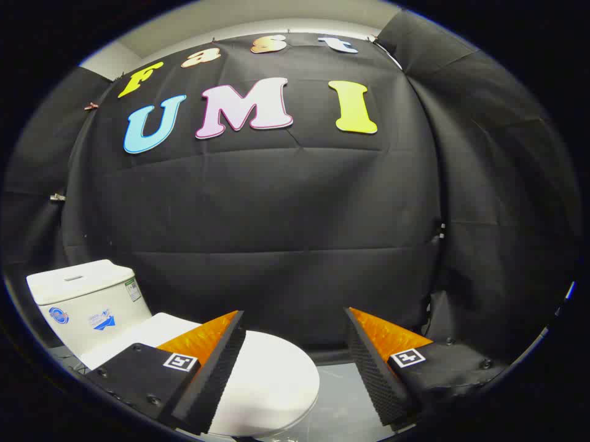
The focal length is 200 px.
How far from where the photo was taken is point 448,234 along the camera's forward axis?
0.641 meters

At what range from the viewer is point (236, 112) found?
0.643 metres

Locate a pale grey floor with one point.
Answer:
[341,398]

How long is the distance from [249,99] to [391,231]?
797 millimetres

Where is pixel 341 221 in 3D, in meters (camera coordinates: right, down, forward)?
(0.158, 0.000, 0.673)

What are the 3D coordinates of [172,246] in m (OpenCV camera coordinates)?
(-0.453, 0.103, 0.643)

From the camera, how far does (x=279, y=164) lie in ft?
2.163

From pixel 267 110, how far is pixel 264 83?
0.180 m

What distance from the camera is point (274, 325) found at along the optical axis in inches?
26.56

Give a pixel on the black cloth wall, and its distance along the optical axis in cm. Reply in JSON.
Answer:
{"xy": [276, 234], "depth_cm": 66.5}

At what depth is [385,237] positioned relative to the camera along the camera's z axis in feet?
2.231

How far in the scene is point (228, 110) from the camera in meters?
0.642

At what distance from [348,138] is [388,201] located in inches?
11.76

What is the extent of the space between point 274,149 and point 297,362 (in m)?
0.698

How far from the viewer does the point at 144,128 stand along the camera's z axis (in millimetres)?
623

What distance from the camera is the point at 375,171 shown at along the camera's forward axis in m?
0.670
